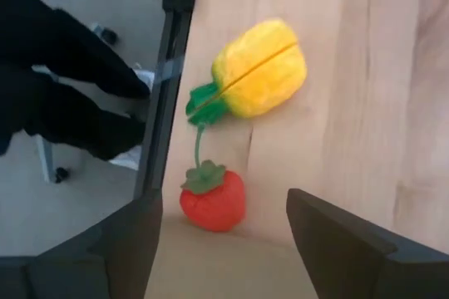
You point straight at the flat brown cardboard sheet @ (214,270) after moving 0.3 centimeters to the left and 7.5 centimeters down.
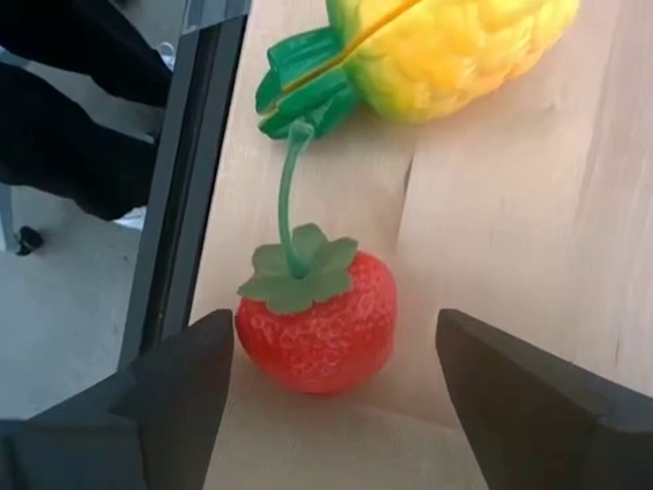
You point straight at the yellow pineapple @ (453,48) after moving 2.2 centimeters to the right and 6.3 centimeters up.
